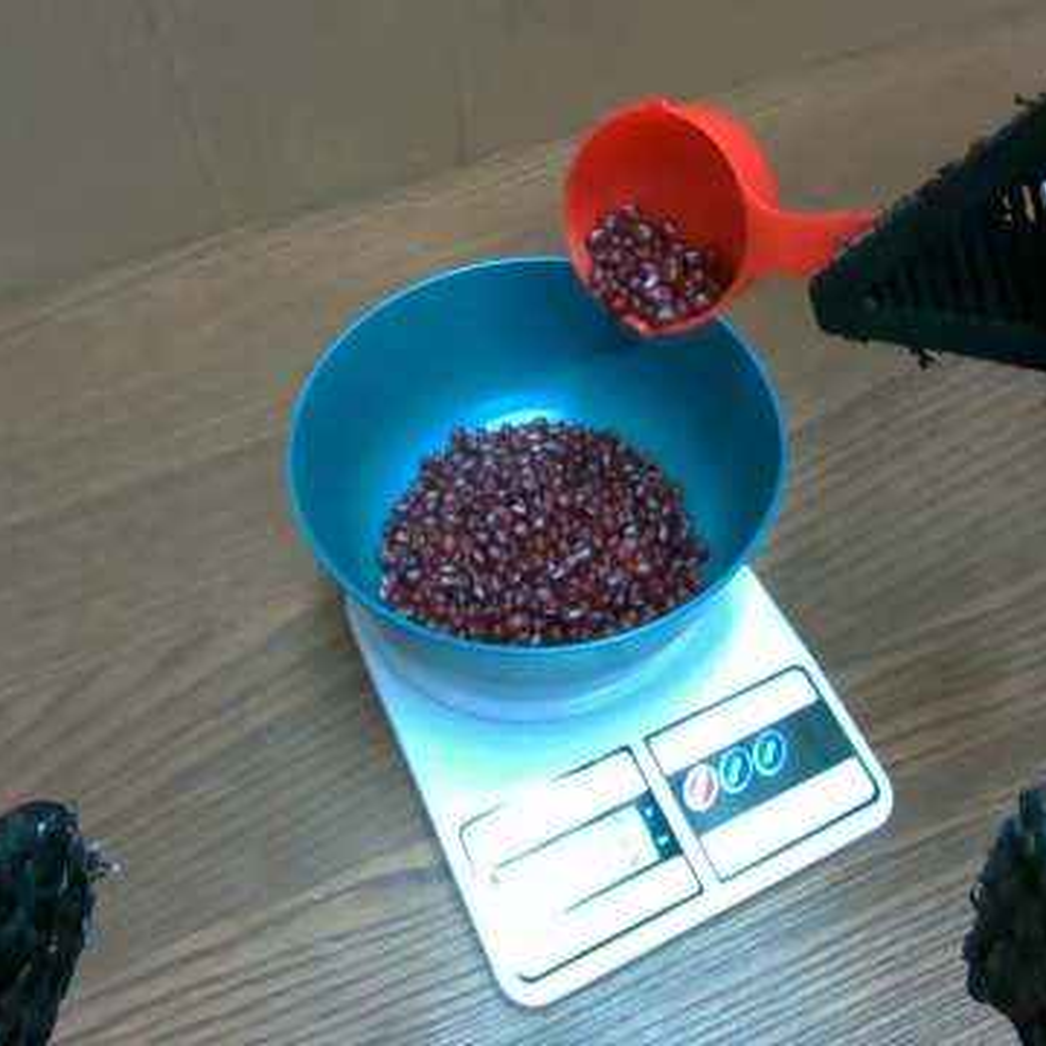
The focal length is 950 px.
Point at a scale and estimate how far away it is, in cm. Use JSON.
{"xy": [626, 809], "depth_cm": 32.8}
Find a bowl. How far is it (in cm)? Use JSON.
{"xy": [492, 350], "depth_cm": 38.2}
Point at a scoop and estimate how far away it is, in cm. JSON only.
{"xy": [672, 161], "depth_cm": 26.9}
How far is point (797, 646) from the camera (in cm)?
35.9
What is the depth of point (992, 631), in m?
0.385
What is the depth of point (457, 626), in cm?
33.2
